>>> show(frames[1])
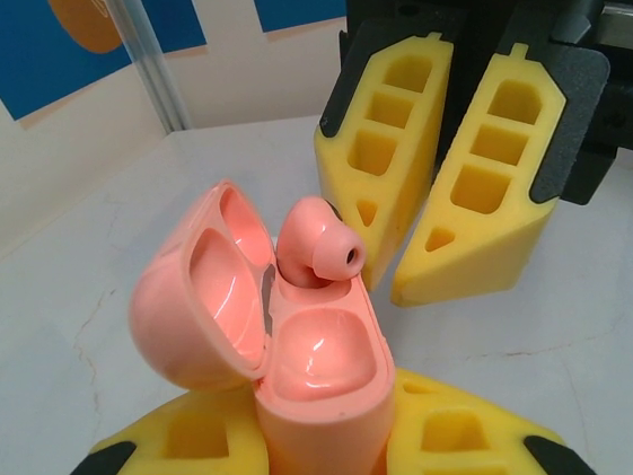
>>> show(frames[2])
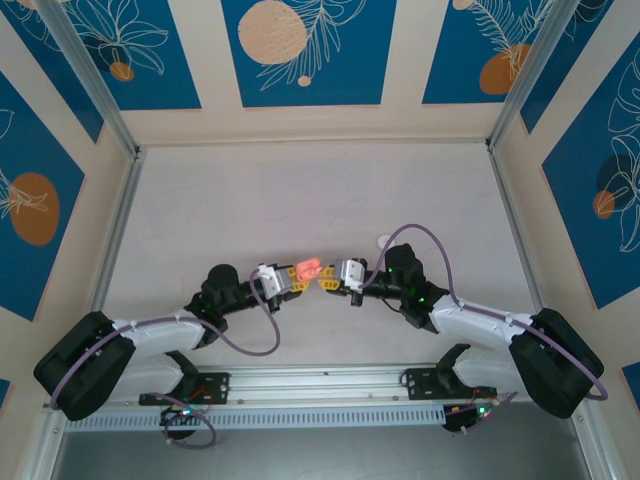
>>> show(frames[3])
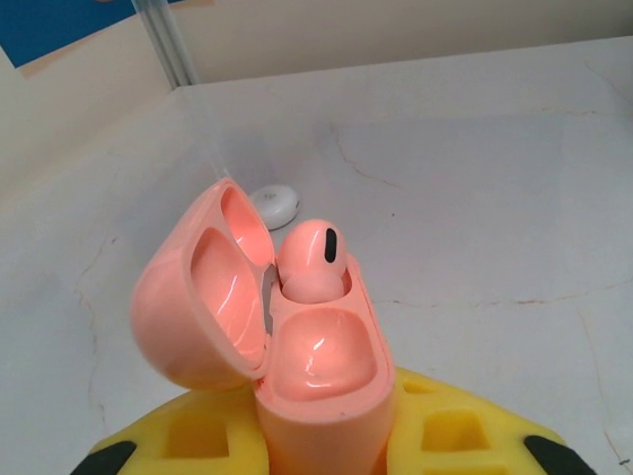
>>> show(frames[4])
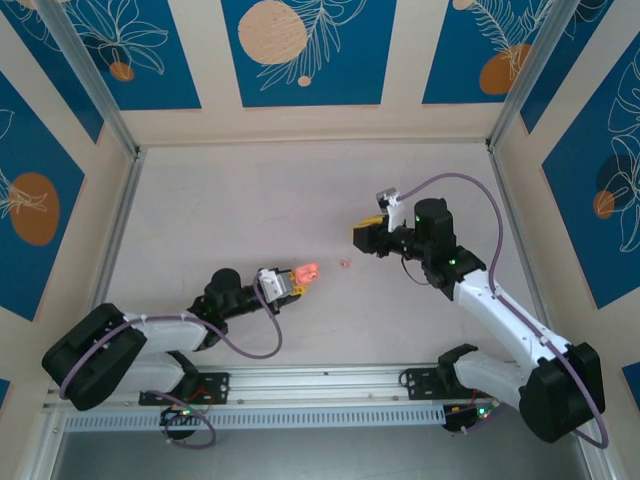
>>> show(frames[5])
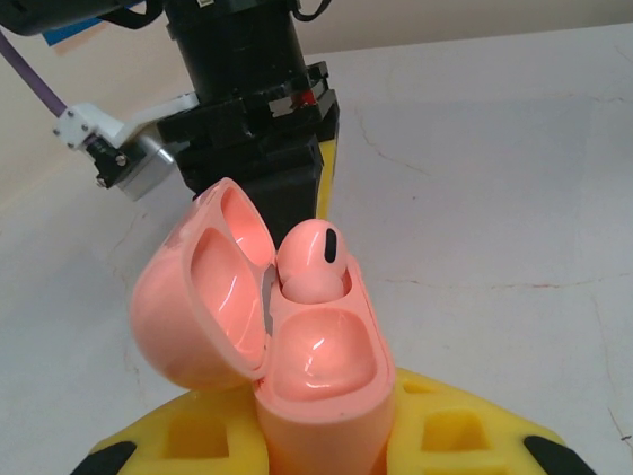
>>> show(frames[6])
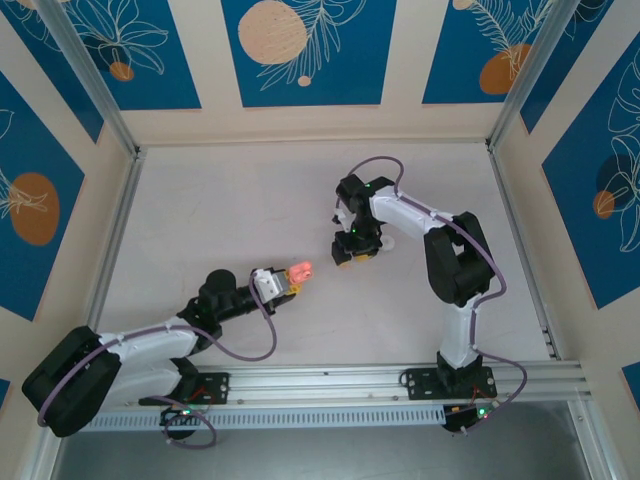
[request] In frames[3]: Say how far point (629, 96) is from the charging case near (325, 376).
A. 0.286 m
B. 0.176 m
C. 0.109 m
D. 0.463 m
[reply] D
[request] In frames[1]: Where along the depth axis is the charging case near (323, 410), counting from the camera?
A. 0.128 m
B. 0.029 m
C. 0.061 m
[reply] C
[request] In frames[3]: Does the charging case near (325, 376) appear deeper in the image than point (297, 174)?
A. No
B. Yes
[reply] A
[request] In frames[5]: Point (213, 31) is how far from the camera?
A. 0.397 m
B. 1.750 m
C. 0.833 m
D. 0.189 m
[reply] D
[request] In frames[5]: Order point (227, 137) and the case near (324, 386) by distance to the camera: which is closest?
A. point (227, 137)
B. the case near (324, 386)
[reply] B
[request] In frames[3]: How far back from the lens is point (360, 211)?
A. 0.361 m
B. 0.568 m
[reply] A
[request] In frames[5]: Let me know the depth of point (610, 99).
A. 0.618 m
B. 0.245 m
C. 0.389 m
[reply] C
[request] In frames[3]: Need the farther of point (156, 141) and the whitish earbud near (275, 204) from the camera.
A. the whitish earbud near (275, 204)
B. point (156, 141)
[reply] B
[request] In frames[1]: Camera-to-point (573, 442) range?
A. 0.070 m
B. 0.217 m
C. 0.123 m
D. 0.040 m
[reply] B
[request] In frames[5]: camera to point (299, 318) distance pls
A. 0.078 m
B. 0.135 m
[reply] A
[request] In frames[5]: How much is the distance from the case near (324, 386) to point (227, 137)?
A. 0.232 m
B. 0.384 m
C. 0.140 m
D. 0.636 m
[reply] C
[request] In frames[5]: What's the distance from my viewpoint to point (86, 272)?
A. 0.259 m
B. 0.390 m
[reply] B
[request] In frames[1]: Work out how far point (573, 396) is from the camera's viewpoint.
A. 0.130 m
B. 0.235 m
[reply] B
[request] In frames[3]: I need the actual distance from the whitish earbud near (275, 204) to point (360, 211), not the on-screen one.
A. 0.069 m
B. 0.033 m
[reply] A
